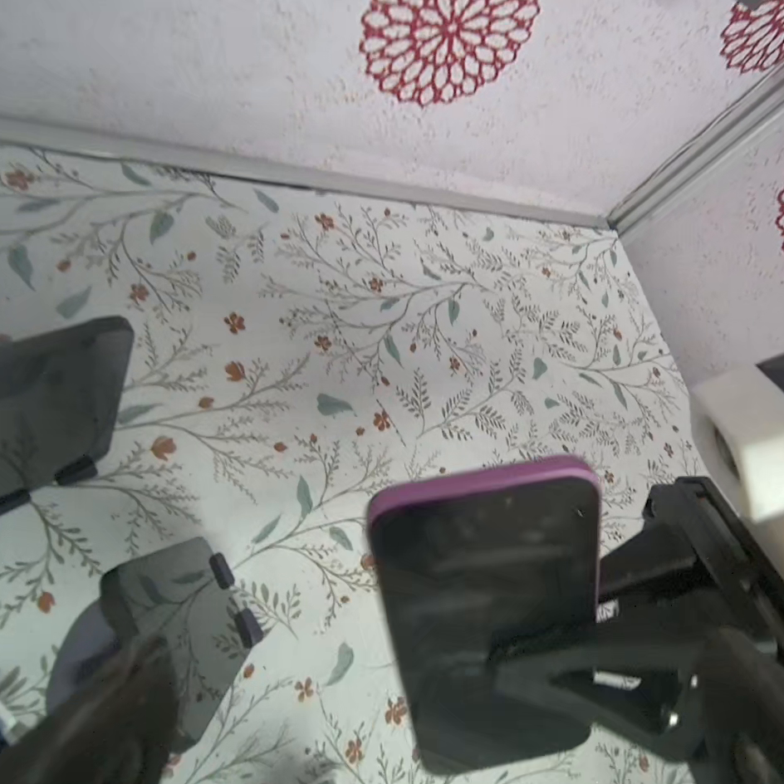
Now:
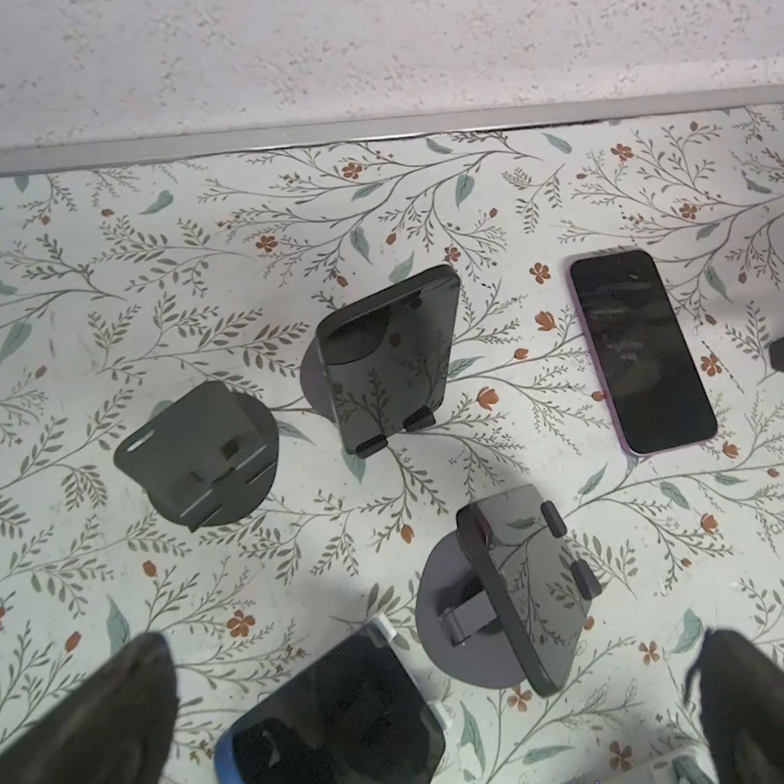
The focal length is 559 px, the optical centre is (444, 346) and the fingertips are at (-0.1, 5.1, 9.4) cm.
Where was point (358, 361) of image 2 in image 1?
out of view
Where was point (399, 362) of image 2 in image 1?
[57, 405]
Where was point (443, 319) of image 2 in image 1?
[118, 363]
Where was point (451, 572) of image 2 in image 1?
[99, 640]
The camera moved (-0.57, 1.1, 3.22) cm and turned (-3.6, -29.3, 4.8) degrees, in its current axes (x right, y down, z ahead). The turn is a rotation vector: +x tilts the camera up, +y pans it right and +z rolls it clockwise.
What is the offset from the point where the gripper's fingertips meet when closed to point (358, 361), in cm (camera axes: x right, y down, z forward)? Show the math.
Same point in image 1: out of view, so can't triangulate
Estimated depth ≈ 26.6 cm
Right of the camera = (x - centre x) · depth / focal length = (358 - 444) · 26.6 / 559 = -4.1 cm
Down from the camera = (y - centre y) · depth / focal length = (361 - 346) · 26.6 / 559 = 0.7 cm
Offset = (right, down, depth) - fingertips = (-4.1, 0.7, 26.6) - (-0.1, 5.1, 9.4) = (-4.0, -4.4, 17.2) cm
Is that point where the fingertips would close? no
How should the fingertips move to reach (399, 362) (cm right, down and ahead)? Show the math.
Same point in image 1: (57, 405)
Lens distortion: small, but non-square pixels can throw off triangulation
Estimated depth ≈ 29.3 cm
Right of the camera = (x - centre x) · depth / focal length = (399 - 444) · 29.3 / 559 = -2.4 cm
Down from the camera = (y - centre y) · depth / focal length = (362 - 346) · 29.3 / 559 = 0.8 cm
Offset = (right, down, depth) - fingertips = (-2.4, 0.8, 29.3) - (-0.1, 5.1, 9.4) = (-2.3, -4.3, 19.9) cm
Is that point where the fingertips would close? no
